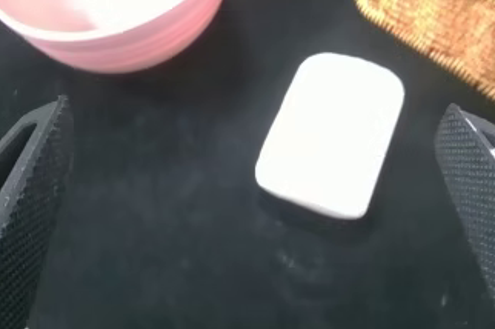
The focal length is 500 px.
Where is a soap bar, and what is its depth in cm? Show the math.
Pixel: (318, 166)
Endpoints: (277, 115), (387, 151)
Size in the image = √((387 − 277)² + (151 − 115)²) = 116 px
Real size ≈ 5.9 cm
Distance = focal length × real size / size in the image = 500 × 5.9 / 116 = 25.4 cm
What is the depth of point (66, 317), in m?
0.26
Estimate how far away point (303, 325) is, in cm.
23.7
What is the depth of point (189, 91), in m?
0.31
